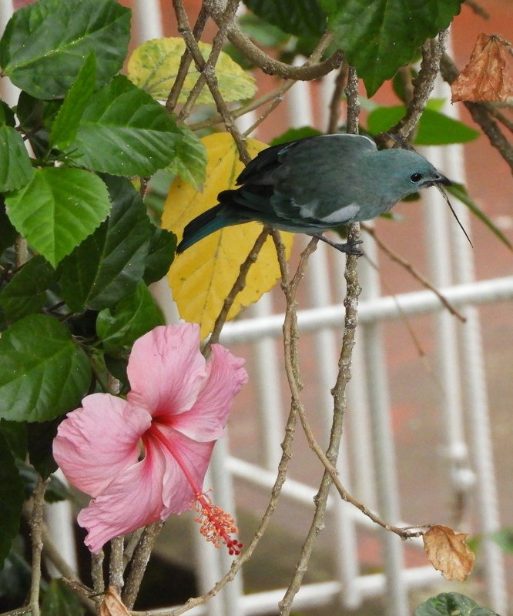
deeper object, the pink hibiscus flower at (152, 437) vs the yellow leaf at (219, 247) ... yellow leaf
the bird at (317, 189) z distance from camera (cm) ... 75.3
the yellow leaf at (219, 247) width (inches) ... 3.3
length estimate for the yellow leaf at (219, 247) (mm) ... 130
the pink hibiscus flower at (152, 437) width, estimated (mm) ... 127
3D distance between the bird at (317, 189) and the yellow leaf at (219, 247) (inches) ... 5.4
